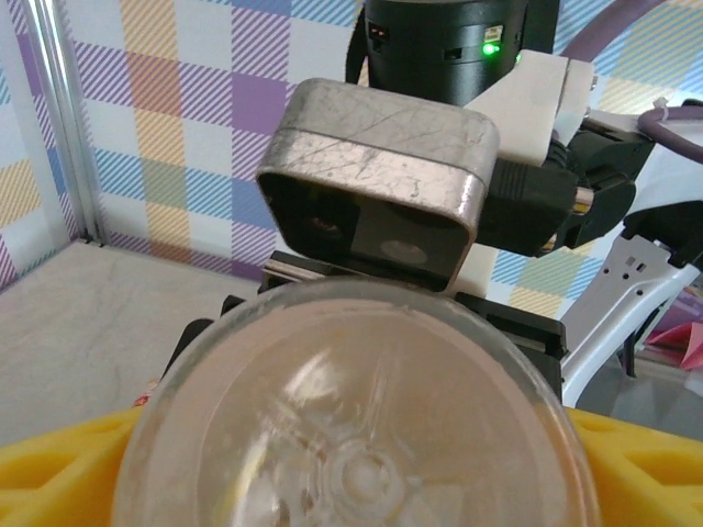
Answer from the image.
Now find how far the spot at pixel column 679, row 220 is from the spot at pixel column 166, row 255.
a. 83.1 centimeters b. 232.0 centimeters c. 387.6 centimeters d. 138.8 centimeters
a

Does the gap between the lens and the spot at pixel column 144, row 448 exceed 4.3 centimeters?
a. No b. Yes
b

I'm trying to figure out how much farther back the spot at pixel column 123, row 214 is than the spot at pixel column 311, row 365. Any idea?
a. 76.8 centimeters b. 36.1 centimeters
a

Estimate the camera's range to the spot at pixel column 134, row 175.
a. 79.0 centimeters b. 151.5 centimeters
a

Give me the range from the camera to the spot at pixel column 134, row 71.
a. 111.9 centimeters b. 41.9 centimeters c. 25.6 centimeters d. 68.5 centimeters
d

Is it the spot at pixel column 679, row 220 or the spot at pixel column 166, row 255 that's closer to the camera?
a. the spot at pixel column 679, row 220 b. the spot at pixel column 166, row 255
a

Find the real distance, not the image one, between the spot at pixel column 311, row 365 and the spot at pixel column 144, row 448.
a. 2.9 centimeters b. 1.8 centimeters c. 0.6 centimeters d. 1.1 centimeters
a

